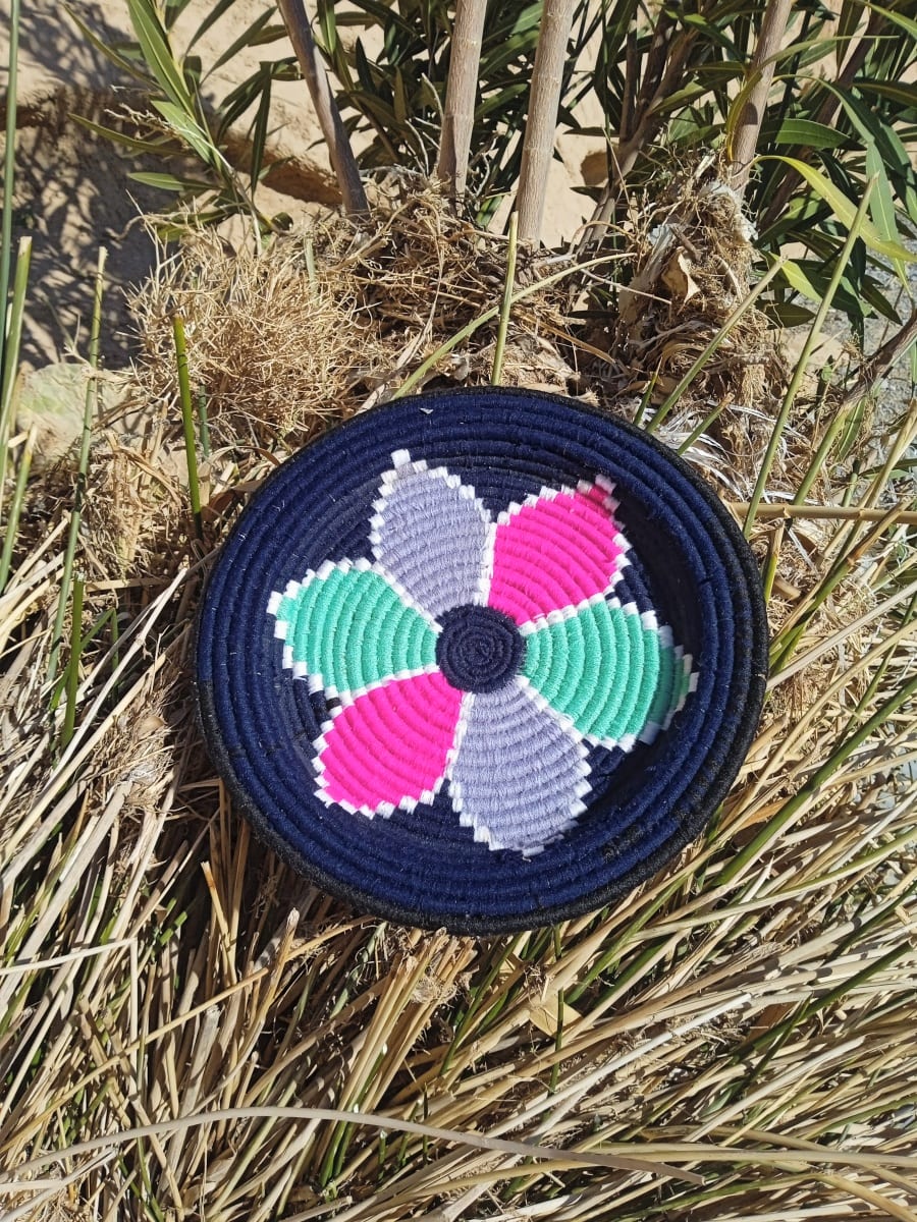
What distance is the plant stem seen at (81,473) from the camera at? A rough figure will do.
Roughly 76 cm
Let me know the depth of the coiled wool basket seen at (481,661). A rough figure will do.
Roughly 75 cm
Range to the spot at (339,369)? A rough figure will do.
Roughly 83 cm
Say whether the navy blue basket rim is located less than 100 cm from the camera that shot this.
Yes
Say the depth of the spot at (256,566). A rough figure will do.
Roughly 74 cm
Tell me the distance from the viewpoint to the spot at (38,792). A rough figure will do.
Roughly 73 cm
